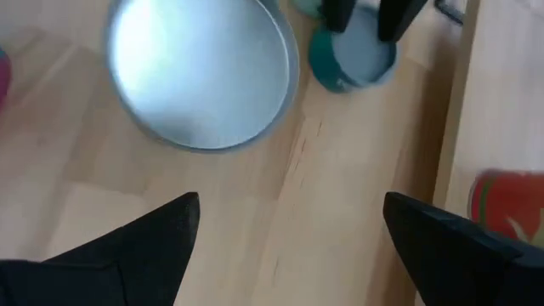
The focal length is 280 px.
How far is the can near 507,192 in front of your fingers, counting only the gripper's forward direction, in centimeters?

about 9.1 centimeters

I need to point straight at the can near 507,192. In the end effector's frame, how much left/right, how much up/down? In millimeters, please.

right by 172 millimeters, then down by 45 millimeters

